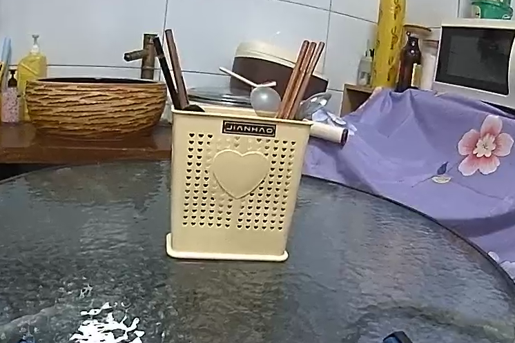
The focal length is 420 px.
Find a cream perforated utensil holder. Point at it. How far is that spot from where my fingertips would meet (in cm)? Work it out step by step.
Where the fingertips would meet: at (208, 326), depth ≈ 13.1 cm
Cream perforated utensil holder: at (235, 168), depth ≈ 42.3 cm
Forward = object depth - fingertip depth = 42.3 - 13.1 = 29.2 cm
Right of the fingertips ≈ 2.6 cm
Down from the fingertips ≈ -8.3 cm
Total distance = sqrt(forward^2 + right^2 + down^2) = sqrt(29.2^2 + 2.6^2 + (-8.3)^2) = 30.5 cm
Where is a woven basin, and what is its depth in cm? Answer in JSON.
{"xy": [70, 105], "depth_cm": 93.0}
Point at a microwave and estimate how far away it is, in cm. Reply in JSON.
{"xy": [495, 62], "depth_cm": 89.9}
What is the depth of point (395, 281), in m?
0.443
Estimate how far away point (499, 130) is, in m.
0.817
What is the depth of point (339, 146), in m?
0.992
